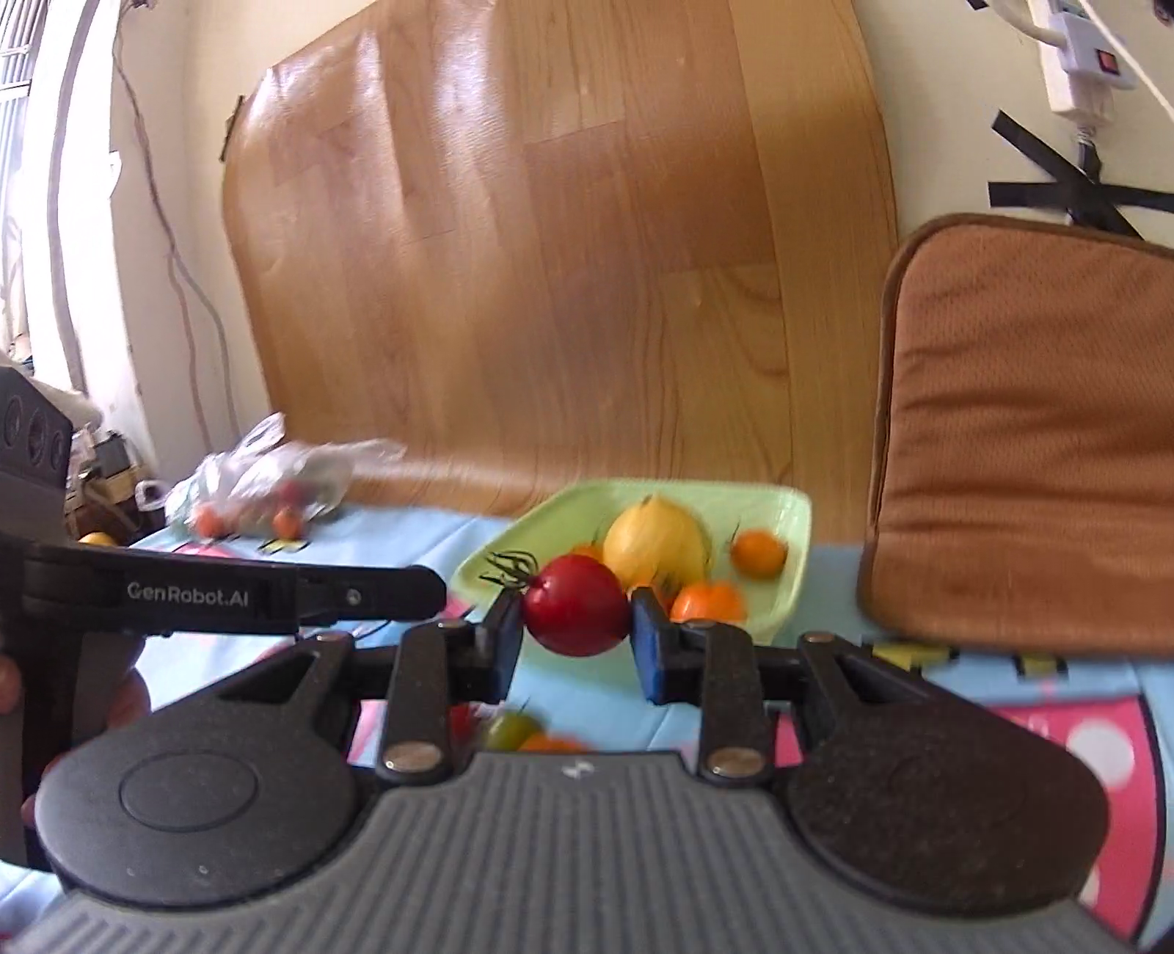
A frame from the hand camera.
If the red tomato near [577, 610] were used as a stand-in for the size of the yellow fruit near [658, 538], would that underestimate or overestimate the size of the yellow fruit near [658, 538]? Underestimate
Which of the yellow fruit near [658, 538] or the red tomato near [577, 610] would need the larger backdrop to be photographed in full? The yellow fruit
